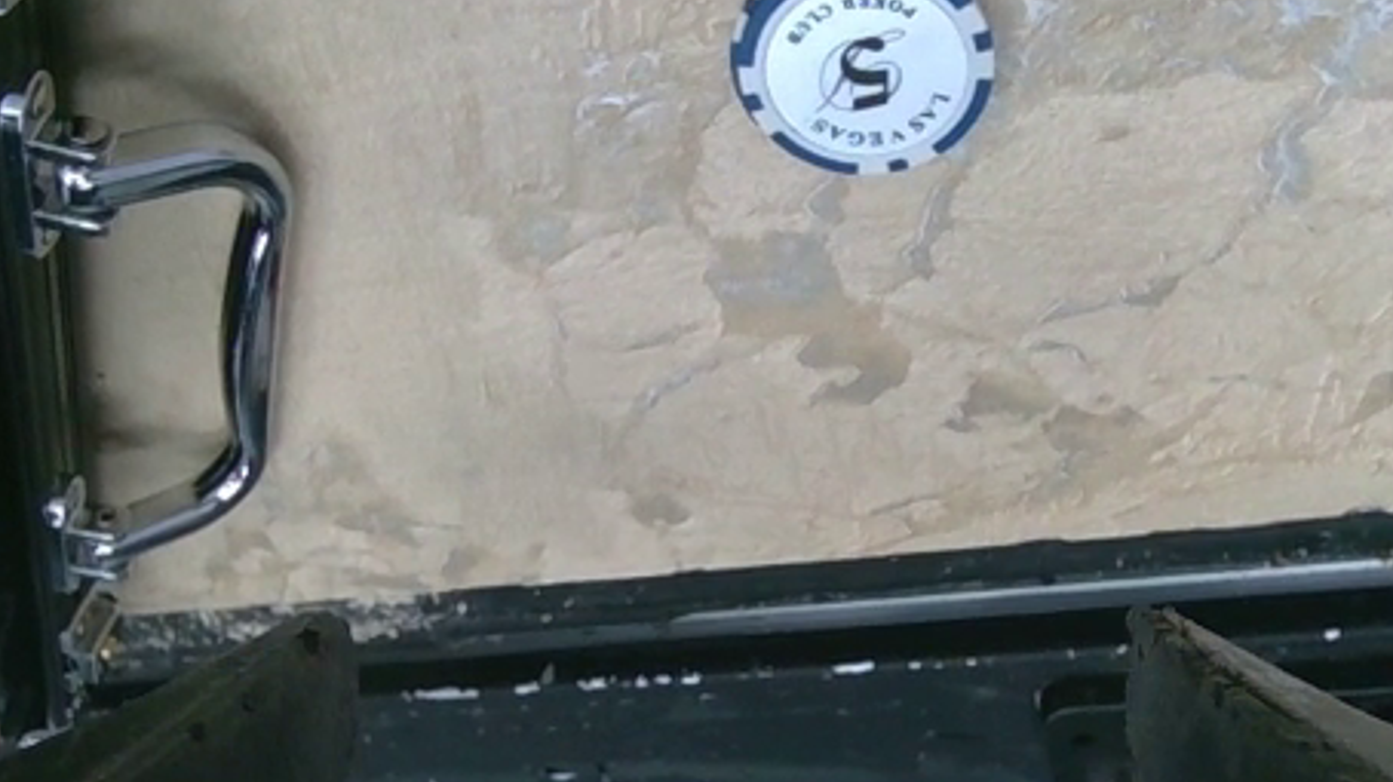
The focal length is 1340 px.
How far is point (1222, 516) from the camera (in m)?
0.29
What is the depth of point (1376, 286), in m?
0.24
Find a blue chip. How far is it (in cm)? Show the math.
Position in the image: (860, 53)
Opposite edges: (731, 58), (992, 58)
Size in pixels = 992 - 731 = 261 px
Real size ≈ 4.1 cm
Distance from the camera = focal length × real size / size in pixels = 1340 × 4.1 / 261 = 21.0 cm
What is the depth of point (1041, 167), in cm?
22.7
